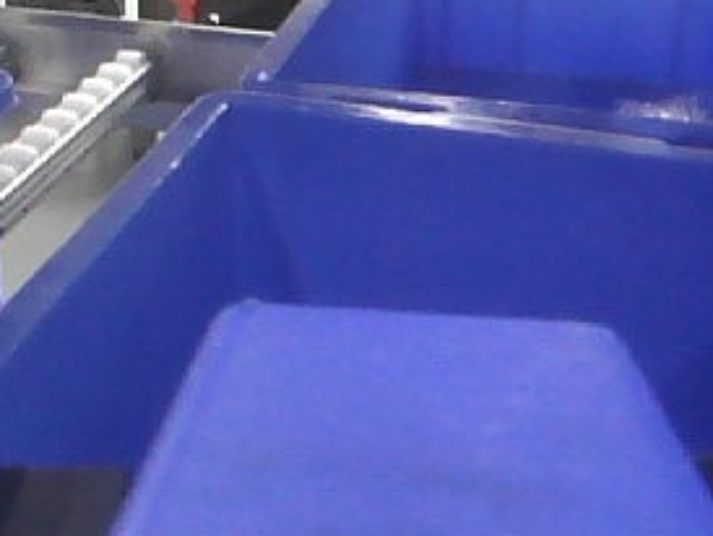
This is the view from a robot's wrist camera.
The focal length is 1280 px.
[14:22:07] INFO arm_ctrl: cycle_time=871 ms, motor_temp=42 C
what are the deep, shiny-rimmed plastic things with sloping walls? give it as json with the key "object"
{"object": "blue bins"}
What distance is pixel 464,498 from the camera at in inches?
Pixel 464,498 appears at a camera distance of 3.5 inches.
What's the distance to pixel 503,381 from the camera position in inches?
The distance between the lens and pixel 503,381 is 4.2 inches.
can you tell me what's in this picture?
it's a close-up of blue plastic bins, with a lighter blue block-like shape in front and a row of white rollers off to the left.
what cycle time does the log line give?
871 ms
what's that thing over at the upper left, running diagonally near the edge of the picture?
a row of white rollers on a rail
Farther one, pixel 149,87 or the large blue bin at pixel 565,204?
From the camera's viewpoint, the farther of pixel 149,87 and the large blue bin at pixel 565,204 is pixel 149,87.
